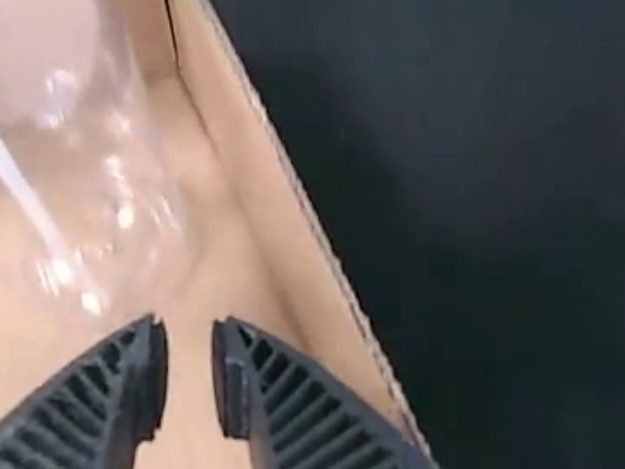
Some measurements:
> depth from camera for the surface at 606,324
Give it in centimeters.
Close to 17.8 centimeters.
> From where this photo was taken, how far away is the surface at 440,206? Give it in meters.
The surface at 440,206 sits about 0.186 meters away.
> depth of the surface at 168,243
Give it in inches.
I'd say 6.9 inches.
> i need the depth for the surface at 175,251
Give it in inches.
Roughly 6.9 inches from the viewpoint.
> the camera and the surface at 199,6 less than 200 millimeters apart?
yes
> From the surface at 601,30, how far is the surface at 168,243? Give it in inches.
approx 4.7 inches
